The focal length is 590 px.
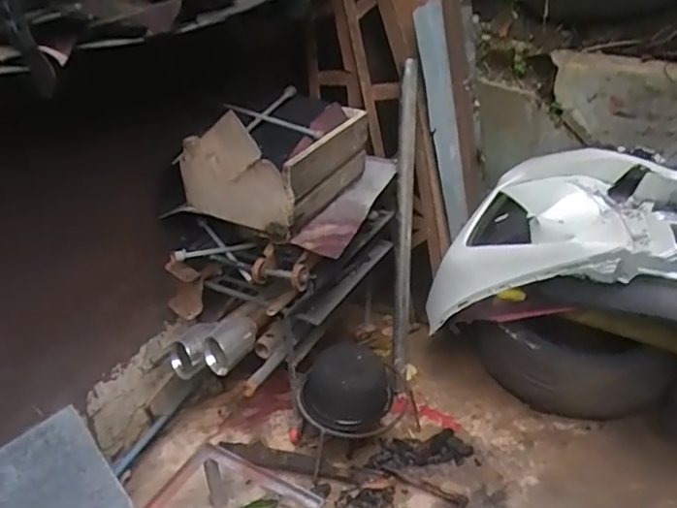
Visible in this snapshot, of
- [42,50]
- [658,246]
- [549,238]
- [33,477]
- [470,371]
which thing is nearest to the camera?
[42,50]

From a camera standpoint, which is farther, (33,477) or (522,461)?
(522,461)

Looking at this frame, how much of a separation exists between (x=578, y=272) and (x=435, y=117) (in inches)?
23.46

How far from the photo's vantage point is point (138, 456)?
177.3 cm

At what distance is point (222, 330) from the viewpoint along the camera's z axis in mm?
1630

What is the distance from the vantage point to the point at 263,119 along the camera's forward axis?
152.2 cm

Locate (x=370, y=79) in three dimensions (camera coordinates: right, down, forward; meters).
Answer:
(0.088, -0.469, 1.590)

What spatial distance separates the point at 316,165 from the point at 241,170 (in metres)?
0.19

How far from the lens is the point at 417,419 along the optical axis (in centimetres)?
183.9

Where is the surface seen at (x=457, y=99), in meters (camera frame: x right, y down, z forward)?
(0.359, -0.468, 1.783)

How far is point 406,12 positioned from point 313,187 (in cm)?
49.0

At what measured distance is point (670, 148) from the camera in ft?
5.56

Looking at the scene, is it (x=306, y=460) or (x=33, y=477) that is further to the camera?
(x=306, y=460)

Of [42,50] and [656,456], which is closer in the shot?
[42,50]

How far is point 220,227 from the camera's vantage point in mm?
1596

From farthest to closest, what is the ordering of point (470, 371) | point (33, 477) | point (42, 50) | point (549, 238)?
point (470, 371)
point (549, 238)
point (33, 477)
point (42, 50)

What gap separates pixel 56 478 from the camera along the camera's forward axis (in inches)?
51.57

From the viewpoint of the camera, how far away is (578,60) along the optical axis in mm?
1667

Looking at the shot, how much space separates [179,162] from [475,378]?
3.804 ft

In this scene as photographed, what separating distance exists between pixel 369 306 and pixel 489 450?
67.2 cm

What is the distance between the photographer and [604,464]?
1692 millimetres

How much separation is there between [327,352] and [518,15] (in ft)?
3.83

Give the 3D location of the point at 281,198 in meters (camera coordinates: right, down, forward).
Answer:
(-0.134, -0.131, 1.389)
